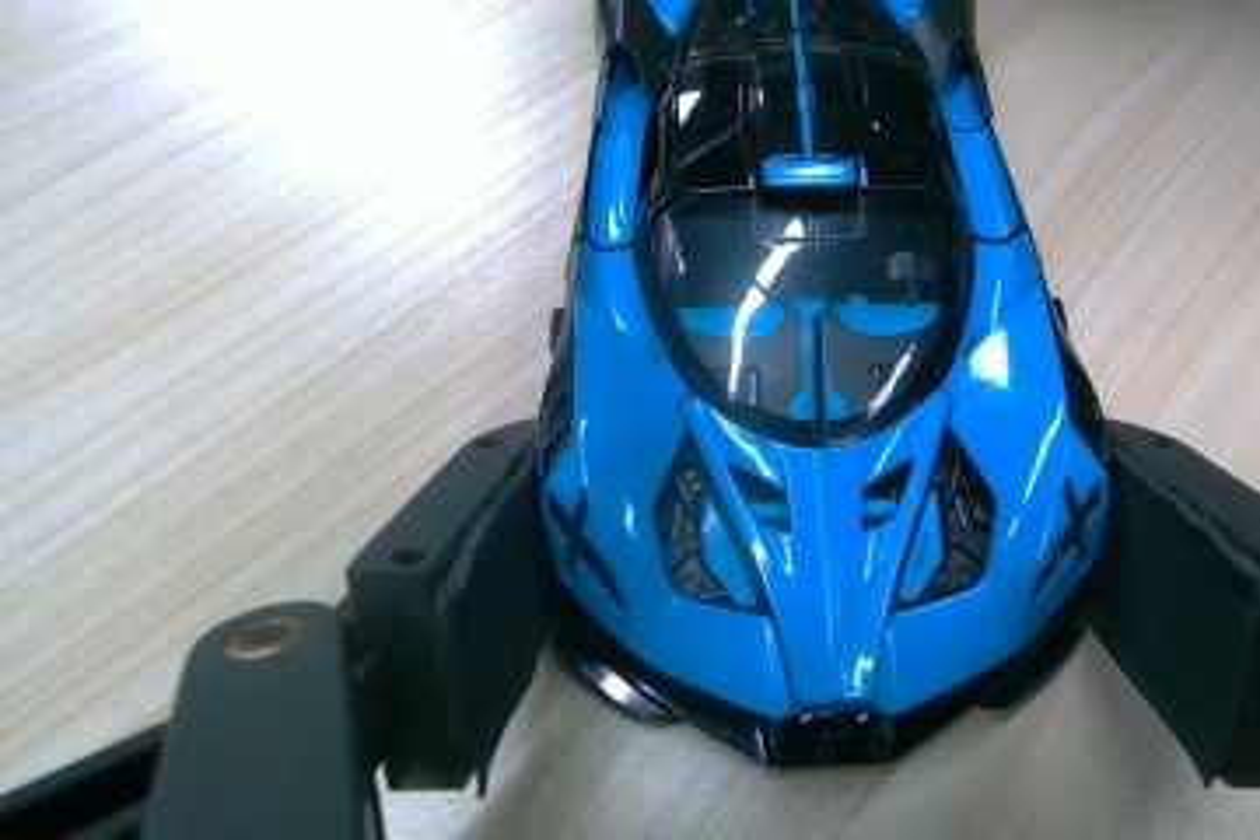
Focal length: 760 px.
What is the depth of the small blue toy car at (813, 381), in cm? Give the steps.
Physical size ~ 6.0 cm
Opposite edges: (551, 381), (1086, 381)
Size in pixels = 1086 - 551 = 535 px
Depth = focal length * physical size / size in pixels = 760 * 6.0 / 535 = 8.5 cm
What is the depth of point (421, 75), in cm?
16.0
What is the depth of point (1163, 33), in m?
0.17
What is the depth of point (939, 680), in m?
0.07
